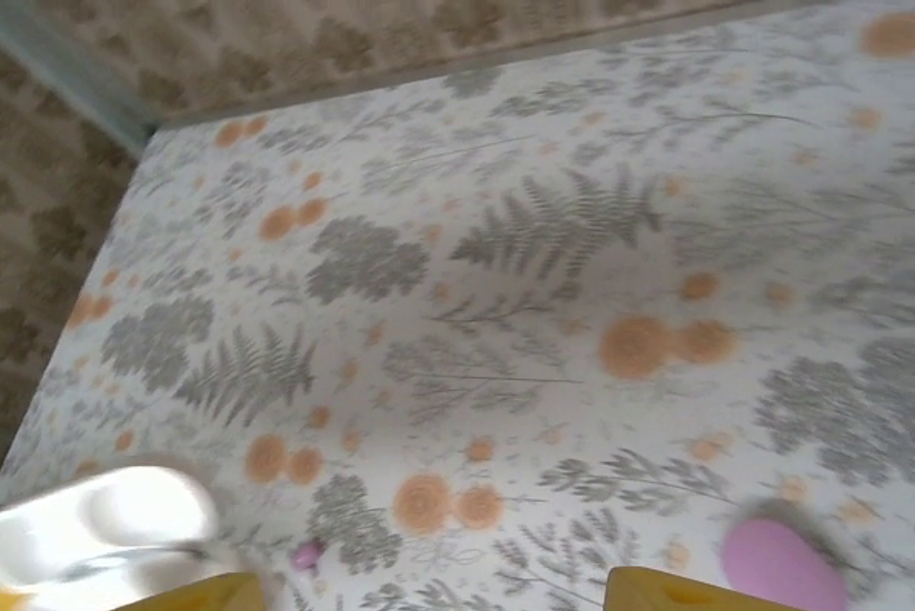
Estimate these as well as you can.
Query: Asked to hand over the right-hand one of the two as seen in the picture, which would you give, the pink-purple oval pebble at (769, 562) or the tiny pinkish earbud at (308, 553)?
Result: the pink-purple oval pebble
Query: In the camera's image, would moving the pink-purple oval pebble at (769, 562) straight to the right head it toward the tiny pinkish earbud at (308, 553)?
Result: no
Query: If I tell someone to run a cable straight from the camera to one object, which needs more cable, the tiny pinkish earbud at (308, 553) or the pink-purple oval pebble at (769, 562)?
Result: the tiny pinkish earbud
